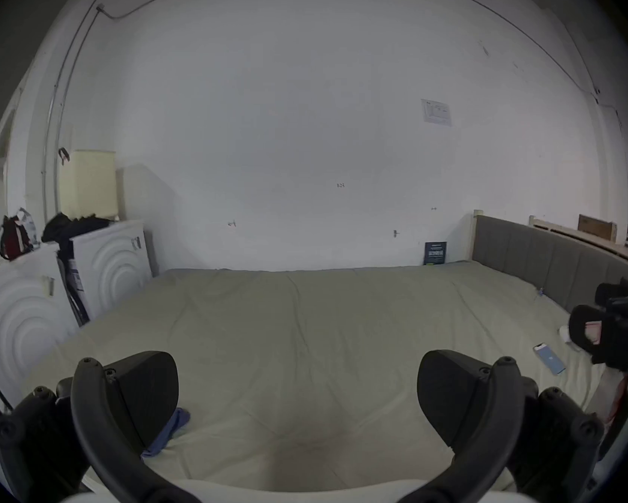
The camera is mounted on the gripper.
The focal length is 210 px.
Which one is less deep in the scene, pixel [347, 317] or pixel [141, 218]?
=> Pixel [347, 317].
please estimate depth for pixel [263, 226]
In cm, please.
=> About 120.3 cm.
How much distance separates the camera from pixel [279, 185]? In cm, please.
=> About 114.9 cm.
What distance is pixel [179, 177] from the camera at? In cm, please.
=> About 110.5 cm.
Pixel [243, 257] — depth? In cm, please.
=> About 124.4 cm.
